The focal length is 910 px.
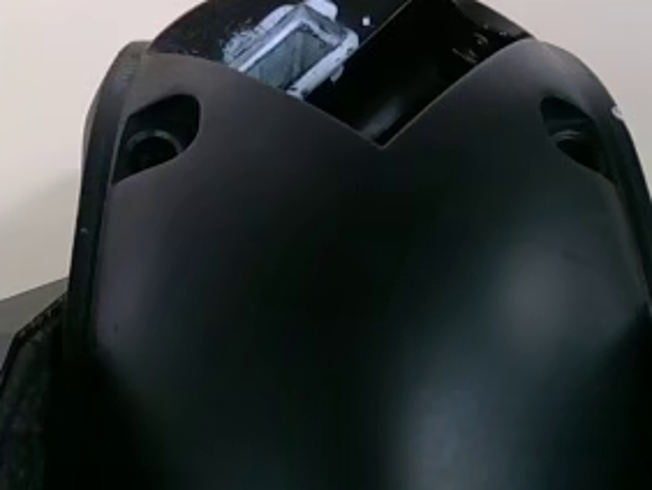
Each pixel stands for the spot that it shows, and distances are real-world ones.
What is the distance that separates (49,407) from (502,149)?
0.046 meters

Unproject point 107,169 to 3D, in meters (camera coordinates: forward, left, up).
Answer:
(0.083, 0.020, 0.007)

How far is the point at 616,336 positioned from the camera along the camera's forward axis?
8.1 centimetres

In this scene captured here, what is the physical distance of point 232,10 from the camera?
3.86 inches

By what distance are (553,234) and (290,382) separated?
0.027m

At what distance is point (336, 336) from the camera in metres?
0.074

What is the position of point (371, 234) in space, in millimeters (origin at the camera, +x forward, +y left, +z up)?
(78, -4, 1)

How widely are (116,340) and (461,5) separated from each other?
53 mm

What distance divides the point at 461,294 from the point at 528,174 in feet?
0.049

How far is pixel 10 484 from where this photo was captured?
6.7 centimetres

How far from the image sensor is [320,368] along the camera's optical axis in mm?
74

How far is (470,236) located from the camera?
79 millimetres

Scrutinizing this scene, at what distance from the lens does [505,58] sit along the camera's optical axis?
0.300 feet

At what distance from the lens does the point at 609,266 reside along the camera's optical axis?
8.3 cm

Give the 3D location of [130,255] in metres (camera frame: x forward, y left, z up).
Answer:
(0.079, 0.017, -0.001)

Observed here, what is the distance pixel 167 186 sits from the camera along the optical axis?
0.265ft

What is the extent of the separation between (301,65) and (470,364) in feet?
0.123
